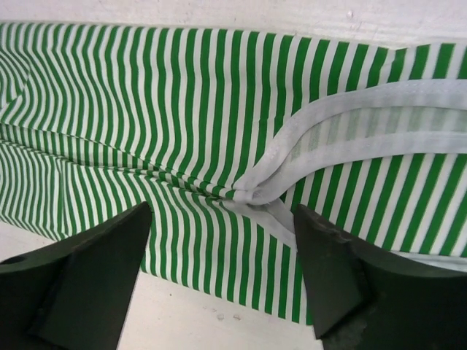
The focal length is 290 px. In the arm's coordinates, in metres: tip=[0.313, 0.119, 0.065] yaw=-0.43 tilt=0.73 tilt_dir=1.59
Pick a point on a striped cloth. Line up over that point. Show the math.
Striped cloth: at (120, 117)
Spot straight below the gripper: (251, 187)
Offset right in the picture ~ -0.105 m
Offset up in the picture ~ 0.045 m
Picture right, in the arm's axes = (cos(yaw), sin(yaw)) = (cos(-0.43), sin(-0.43)) = (0.909, -0.417)
Picture up, in the arm's axes = (-sin(yaw), cos(yaw)) = (0.417, 0.909)
Move = offset right * picture right + offset up * picture up = -0.105 * (0.909, -0.417) + 0.045 * (0.417, 0.909) = (-0.077, 0.085) m
Target = tip + move = (0.313, 0.119) + (-0.077, 0.085) = (0.236, 0.204) m
Length of the move = sqrt((-0.077)**2 + 0.085**2) = 0.115 m
Lined up already (within 0.02 m)? 0.115 >= 0.02, so no
